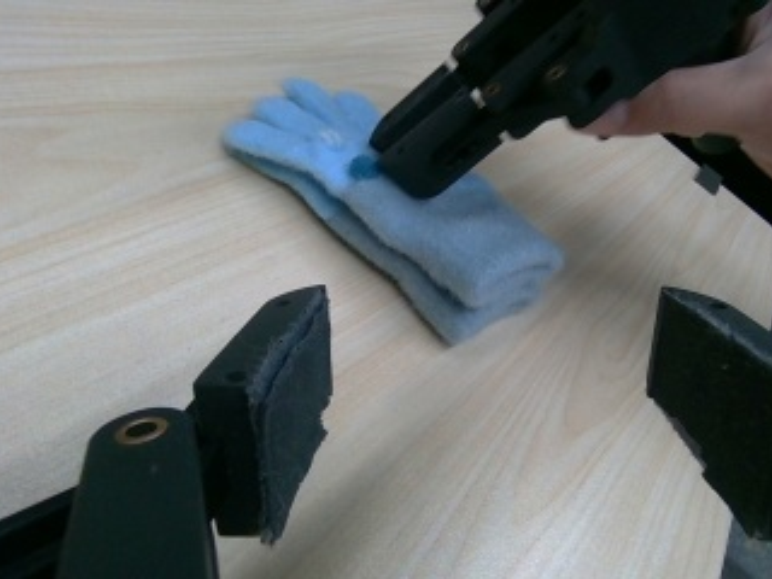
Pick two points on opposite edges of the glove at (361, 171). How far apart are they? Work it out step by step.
Actual span ≈ 13.2 cm
Opposite edges: (274, 96), (519, 307)
Apparent span = √((519 − 274)² + (307 − 96)²) = 323 px
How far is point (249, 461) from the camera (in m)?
0.069
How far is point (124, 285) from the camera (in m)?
0.147
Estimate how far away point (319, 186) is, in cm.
19.2
